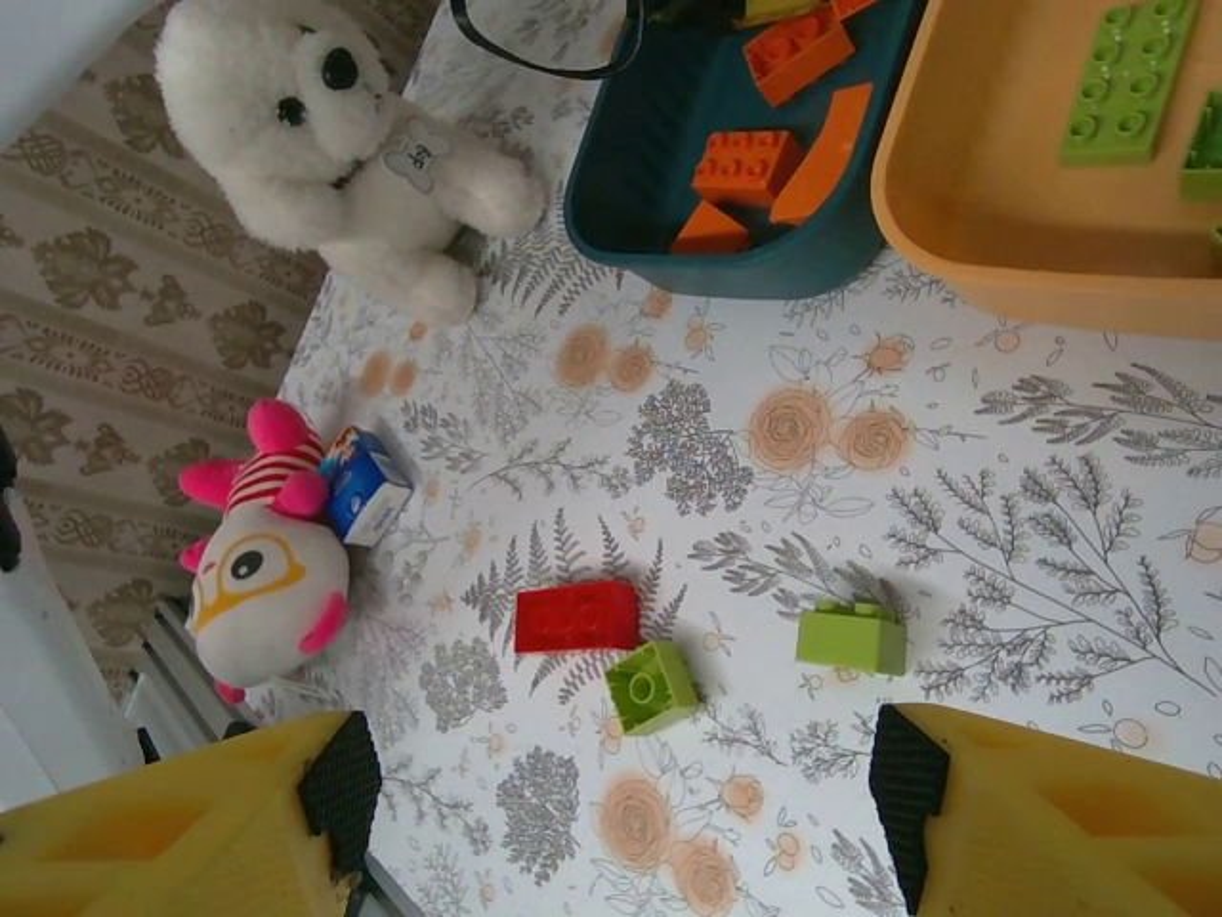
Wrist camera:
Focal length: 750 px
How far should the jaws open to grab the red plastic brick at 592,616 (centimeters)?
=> 3.0 centimeters
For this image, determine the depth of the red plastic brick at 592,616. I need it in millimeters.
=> 361 millimeters
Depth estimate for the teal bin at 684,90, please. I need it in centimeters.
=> 42.9 centimeters
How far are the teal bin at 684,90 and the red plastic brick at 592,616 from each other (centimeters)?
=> 30.1 centimeters
